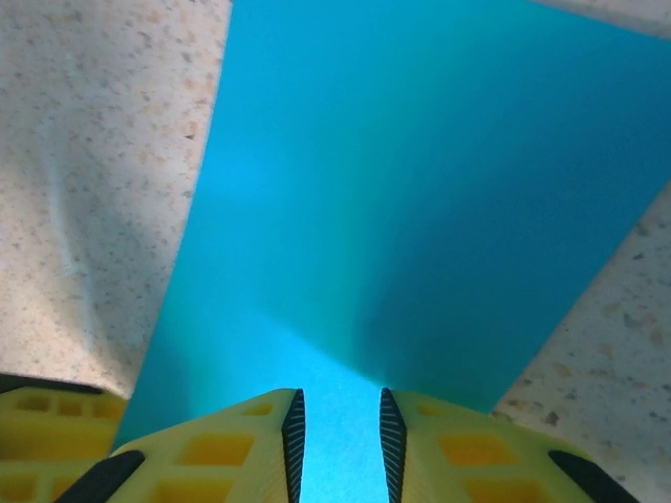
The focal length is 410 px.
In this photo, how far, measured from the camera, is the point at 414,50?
0.250ft

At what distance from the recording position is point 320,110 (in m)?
0.091

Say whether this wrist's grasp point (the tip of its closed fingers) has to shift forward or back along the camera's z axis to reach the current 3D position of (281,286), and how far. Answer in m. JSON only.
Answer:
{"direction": "forward", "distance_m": 0.019}

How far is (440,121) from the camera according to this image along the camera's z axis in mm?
77

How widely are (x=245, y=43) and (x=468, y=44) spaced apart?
0.053 m

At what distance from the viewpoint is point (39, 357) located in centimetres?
23.8

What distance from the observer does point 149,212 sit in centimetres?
13.7

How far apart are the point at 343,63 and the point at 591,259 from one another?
6.0 centimetres

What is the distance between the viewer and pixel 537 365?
80 mm

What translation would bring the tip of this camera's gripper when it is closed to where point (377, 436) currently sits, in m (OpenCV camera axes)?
(0.009, 0.013, 0.014)

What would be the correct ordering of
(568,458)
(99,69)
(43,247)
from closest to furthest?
(568,458) → (99,69) → (43,247)

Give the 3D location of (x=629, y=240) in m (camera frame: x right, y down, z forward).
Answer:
(0.047, -0.002, 0.066)

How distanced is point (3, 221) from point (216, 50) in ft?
0.601

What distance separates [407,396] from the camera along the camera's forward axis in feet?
0.270

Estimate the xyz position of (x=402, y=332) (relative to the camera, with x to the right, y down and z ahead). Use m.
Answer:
(0.015, 0.018, 0.095)

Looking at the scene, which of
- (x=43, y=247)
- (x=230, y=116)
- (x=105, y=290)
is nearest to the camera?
(x=230, y=116)

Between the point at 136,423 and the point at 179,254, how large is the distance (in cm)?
7.0

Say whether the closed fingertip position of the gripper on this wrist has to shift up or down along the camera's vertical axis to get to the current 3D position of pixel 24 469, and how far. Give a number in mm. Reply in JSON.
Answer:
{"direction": "down", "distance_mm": 23}

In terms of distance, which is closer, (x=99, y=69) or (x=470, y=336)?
(x=470, y=336)

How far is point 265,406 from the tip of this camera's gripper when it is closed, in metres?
0.021

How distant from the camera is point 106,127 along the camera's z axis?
138 mm

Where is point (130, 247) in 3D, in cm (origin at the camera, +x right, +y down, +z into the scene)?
(-7.6, -0.3, 15.0)

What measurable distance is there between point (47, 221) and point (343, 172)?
0.160m

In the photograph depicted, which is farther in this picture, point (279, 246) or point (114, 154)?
point (114, 154)

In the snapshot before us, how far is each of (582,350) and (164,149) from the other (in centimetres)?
12.0

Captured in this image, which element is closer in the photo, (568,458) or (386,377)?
(568,458)

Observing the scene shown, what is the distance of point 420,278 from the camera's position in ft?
0.290
